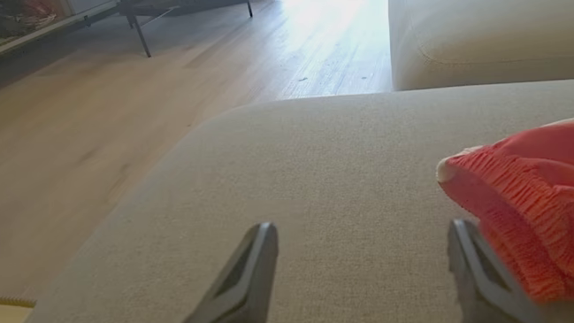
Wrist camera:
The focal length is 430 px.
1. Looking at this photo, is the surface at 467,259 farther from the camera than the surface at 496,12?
No.
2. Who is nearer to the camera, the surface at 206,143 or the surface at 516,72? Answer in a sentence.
In this photo, of the surface at 206,143 and the surface at 516,72, the one closer to the camera is the surface at 206,143.
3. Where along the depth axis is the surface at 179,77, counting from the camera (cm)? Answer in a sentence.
The surface at 179,77 appears at a camera distance of 188.1 cm.
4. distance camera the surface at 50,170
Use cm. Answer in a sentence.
The distance between the lens and the surface at 50,170 is 135.5 cm.
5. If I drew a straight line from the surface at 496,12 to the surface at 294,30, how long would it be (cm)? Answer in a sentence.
The Euclidean distance from the surface at 496,12 to the surface at 294,30 measures 163.6 cm.
